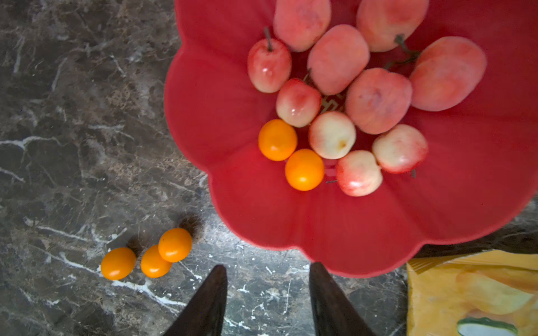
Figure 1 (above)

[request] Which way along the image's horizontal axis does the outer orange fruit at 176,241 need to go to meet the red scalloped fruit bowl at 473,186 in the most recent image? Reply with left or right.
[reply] Right.
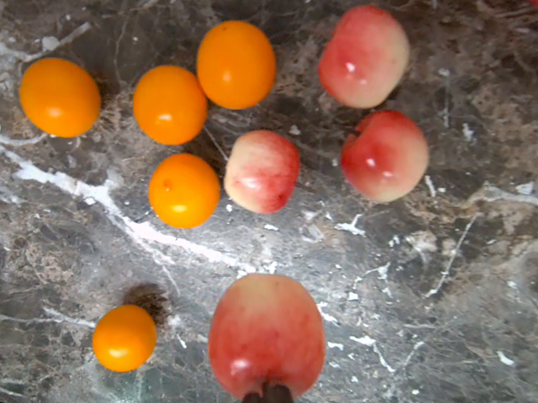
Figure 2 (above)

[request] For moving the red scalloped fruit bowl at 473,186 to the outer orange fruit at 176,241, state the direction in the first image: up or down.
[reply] Down.
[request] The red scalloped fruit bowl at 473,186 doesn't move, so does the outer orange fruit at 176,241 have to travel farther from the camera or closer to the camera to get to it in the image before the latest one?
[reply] Closer.
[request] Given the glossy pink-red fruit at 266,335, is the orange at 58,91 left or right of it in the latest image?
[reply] Left.
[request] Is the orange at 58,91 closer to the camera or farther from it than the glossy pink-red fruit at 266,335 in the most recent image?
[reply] Farther.
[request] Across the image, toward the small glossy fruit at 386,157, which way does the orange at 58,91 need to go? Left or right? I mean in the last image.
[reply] Right.
